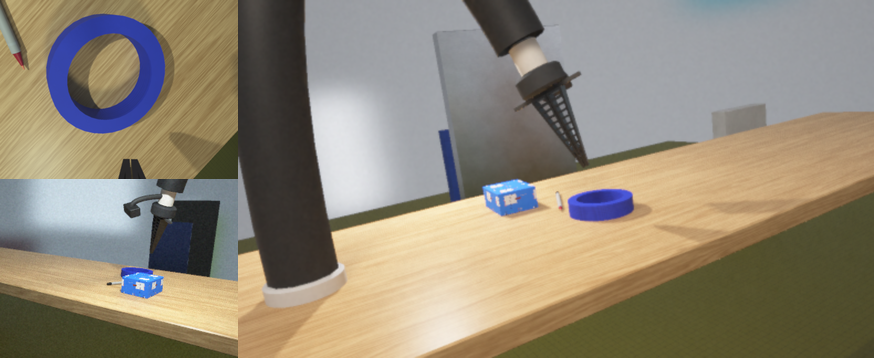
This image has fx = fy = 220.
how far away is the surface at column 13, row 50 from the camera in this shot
The surface at column 13, row 50 sits 6.6 in from the camera.

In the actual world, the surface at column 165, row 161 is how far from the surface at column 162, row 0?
The straight-line distance between the surface at column 165, row 161 and the surface at column 162, row 0 is 7.5 in.

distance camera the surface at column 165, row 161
The surface at column 165, row 161 appears at a camera distance of 11.1 in.

